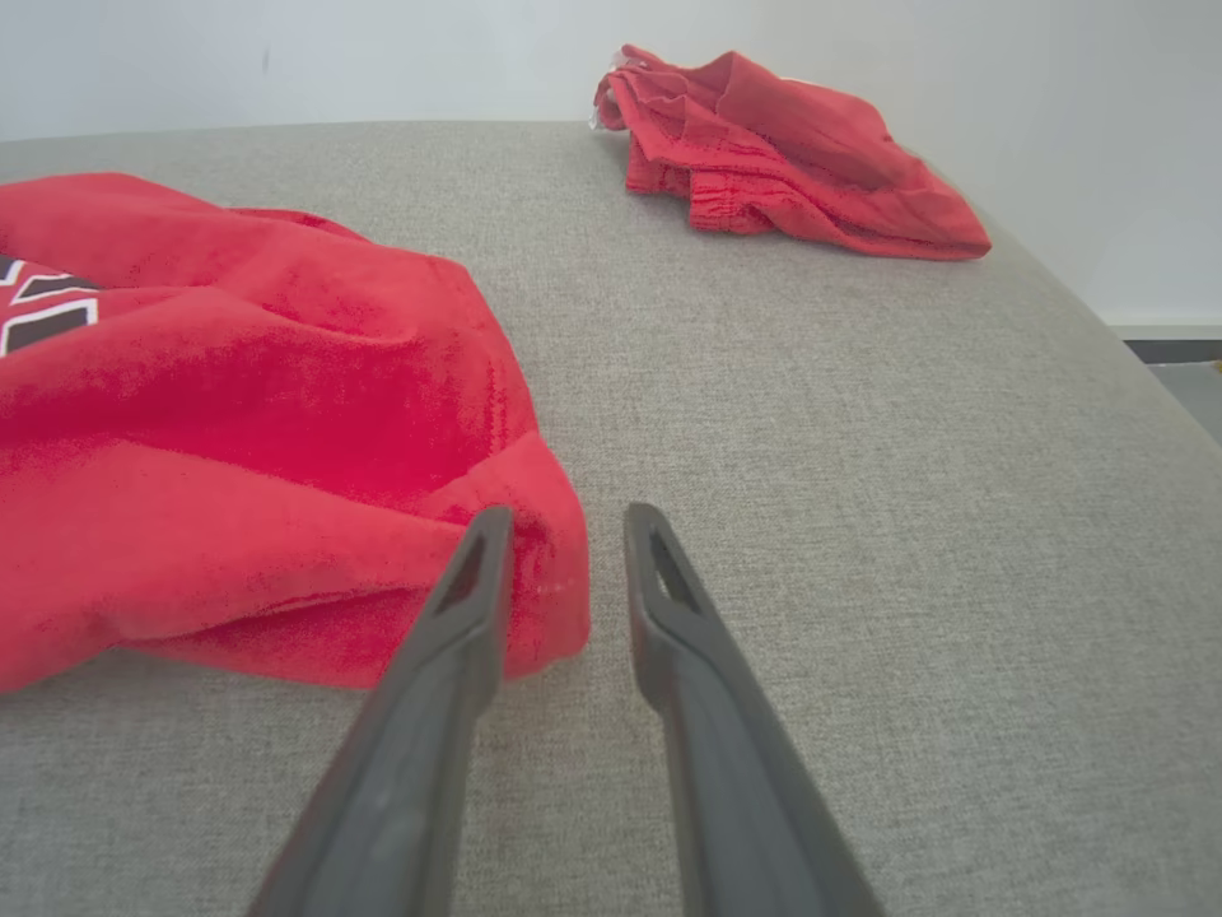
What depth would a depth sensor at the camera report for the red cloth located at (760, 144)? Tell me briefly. The red cloth located at (760, 144) lies at roughly 26.4 cm from the camera.
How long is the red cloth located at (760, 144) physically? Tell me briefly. Measured along its longest side, the red cloth located at (760, 144) is about 16.6 cm.
